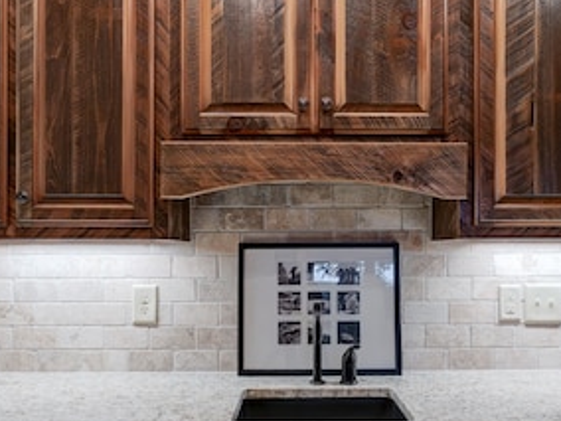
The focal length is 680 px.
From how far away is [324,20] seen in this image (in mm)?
1911

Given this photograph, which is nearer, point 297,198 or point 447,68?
point 447,68

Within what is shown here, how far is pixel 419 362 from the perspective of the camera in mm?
2182

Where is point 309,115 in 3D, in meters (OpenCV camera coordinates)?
(0.08, -0.26, 1.89)

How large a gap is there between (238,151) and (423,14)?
639mm

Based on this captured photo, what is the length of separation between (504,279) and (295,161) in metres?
0.87

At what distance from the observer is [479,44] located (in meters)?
1.89

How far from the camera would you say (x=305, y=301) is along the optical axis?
7.22ft

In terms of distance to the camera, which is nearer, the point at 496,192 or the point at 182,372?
the point at 496,192

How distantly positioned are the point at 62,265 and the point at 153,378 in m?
0.48

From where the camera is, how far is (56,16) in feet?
6.38

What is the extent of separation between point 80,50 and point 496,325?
1.52 m

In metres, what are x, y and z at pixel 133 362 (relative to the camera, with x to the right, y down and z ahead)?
(-0.48, 0.50, 2.22)

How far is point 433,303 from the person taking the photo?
7.21 ft

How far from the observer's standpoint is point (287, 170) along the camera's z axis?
71.8 inches

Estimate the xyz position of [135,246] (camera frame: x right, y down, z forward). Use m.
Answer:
(-0.47, 0.12, 2.24)

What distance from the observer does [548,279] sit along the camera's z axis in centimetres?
218

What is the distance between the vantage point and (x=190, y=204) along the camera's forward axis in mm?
2213

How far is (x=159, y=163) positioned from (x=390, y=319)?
2.90ft

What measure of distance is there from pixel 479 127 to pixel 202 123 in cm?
76
